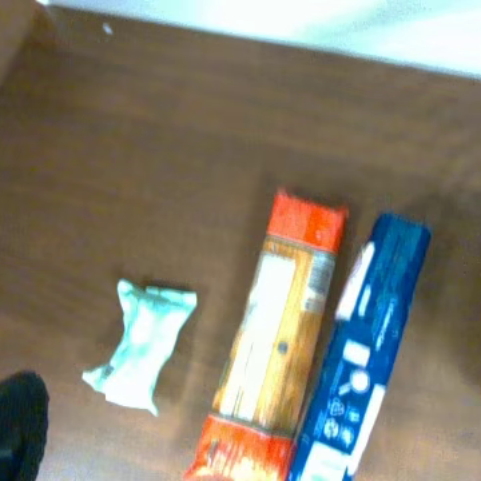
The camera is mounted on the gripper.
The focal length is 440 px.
Measuring how far the pale green wipes pack is from the orange pasta packet at [243, 452], with the tape's end hooked on the pale green wipes pack, which way does the tape run across the photo: left or right? -> right
Would the claim 'the orange pasta packet at [243, 452] sits to the left of the pale green wipes pack from the camera's view' be accurate? -> no
If you crop this photo from the bottom edge upward, is the orange pasta packet at [243, 452] the last of the two to be cut away, compared with the pale green wipes pack? -> no
Facing the same way as the lens, would the blue box at [372, 313] be off to your left or right? -> right
